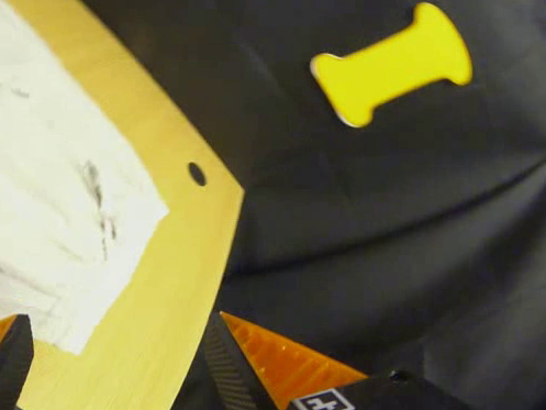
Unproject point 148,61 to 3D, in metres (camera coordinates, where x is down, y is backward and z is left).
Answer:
(-0.379, -0.720, 0.266)

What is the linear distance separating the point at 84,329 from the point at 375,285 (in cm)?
67.7

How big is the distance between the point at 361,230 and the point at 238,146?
15.34 inches

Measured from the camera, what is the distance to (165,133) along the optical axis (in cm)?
63.7

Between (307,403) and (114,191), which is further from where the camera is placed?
(114,191)

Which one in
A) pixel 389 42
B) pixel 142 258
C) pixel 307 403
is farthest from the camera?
pixel 389 42

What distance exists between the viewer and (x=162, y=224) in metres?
0.483

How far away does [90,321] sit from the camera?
299mm

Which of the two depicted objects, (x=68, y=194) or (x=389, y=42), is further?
(x=389, y=42)

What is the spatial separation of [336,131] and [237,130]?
0.236m

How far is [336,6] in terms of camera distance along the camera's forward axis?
1.936 feet

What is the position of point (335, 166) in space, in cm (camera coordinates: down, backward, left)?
(-9.6, -83.2, -15.3)

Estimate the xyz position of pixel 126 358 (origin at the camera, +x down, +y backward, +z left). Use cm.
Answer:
(18.8, -31.8, 13.3)

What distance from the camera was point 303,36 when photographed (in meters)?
0.642

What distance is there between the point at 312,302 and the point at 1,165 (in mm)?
729

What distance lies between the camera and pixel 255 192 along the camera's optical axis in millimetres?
947

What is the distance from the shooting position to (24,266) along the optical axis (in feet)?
0.840

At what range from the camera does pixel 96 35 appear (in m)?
0.596

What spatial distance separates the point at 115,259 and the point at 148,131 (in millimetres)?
313

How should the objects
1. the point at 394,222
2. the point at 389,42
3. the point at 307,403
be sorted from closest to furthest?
1. the point at 307,403
2. the point at 389,42
3. the point at 394,222

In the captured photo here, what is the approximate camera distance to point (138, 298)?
0.375 metres

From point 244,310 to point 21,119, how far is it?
0.716 m
